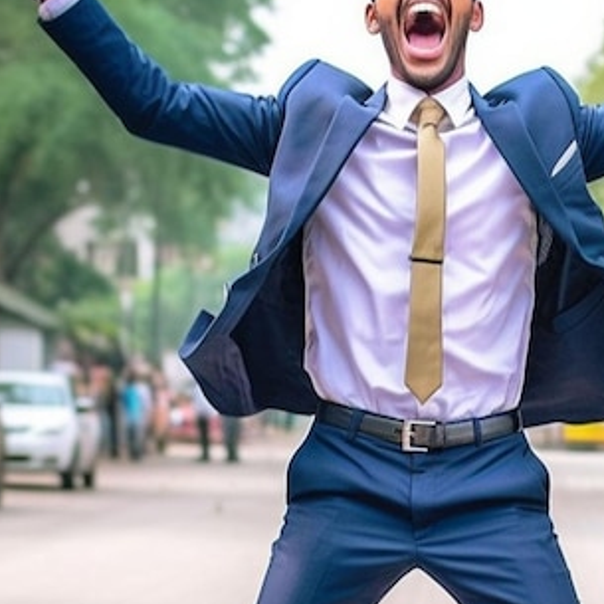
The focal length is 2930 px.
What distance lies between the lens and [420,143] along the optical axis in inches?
202

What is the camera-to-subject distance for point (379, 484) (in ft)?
16.9

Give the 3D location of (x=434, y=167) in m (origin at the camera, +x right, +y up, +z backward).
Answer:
(0.23, 0.24, -5.12)

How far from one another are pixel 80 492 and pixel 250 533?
34.8 ft

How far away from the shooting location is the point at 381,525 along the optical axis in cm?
518

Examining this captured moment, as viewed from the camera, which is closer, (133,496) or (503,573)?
(503,573)

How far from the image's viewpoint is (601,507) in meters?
33.7

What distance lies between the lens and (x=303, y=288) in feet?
17.4

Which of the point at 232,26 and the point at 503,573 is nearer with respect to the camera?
the point at 503,573

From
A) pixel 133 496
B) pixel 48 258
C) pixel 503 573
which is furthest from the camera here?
pixel 48 258

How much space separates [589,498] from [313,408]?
3207cm

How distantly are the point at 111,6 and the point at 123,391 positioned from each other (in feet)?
25.6

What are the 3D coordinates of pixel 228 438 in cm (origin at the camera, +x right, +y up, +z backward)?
(-128, -239, -5137)

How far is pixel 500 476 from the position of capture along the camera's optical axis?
5.17 meters

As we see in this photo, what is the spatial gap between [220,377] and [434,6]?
76cm

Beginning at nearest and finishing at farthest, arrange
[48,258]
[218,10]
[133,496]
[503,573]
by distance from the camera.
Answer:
[503,573] < [133,496] < [218,10] < [48,258]

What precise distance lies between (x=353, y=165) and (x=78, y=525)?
2204cm

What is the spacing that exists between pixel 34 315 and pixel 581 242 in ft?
215

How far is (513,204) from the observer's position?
520 centimetres

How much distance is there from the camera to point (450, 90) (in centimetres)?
524

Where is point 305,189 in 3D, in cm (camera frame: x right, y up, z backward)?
(1, 19, -506)

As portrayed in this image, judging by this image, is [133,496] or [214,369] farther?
[133,496]

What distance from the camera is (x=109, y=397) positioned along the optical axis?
51.1 metres
